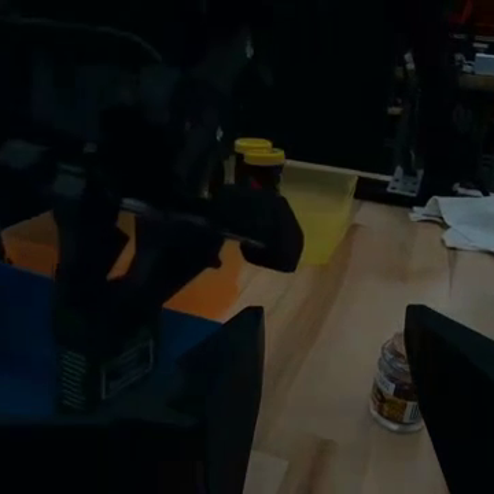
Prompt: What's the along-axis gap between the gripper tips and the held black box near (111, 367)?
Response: 4.5 inches.

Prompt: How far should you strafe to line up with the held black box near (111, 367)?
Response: 4.5 inches left.

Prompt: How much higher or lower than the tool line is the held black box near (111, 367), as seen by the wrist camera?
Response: 3.6 inches down.

